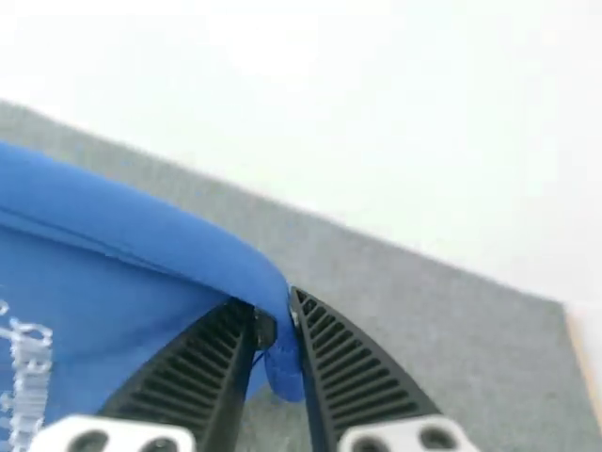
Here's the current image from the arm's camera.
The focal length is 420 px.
**the spot at (261, 226) further than 120 cm from cam
Return a boolean.**
False

**So how far away from us is the spot at (483, 149) in this picture? Answer in a sentence.**
The depth of the spot at (483, 149) is 51.8 cm.

**How much larger is the depth of the spot at (511, 334) than that of the spot at (450, 45)? Answer in a sentence.**
The spot at (511, 334) is more remote from the camera than the spot at (450, 45) by 12.1 cm.

**Based on this photo, what's the distance between the spot at (210, 150) and the spot at (261, 226)? Answer in a sentence.**
Going straight from the spot at (210, 150) to the spot at (261, 226) covers 12.2 cm.

**What distance separates the spot at (483, 149) from the spot at (86, 142)? Answer in a sentence.**
The distance separating the spot at (483, 149) and the spot at (86, 142) is roughly 49.7 cm.

**I'd like the distance from the camera to the spot at (576, 202). Answer in a sentence.**
In this image, the depth of the spot at (576, 202) is roughly 55.0 cm.

**What's the distance to the spot at (86, 142) from the camera position? Answer in a sentence.**
Relative to the camera, the spot at (86, 142) sits at a depth of 54.2 cm.

**Estimate the true distance between the spot at (450, 45) and the spot at (511, 334). Answer in a sentence.**
A straight line from the spot at (450, 45) to the spot at (511, 334) would be 37.9 cm long.

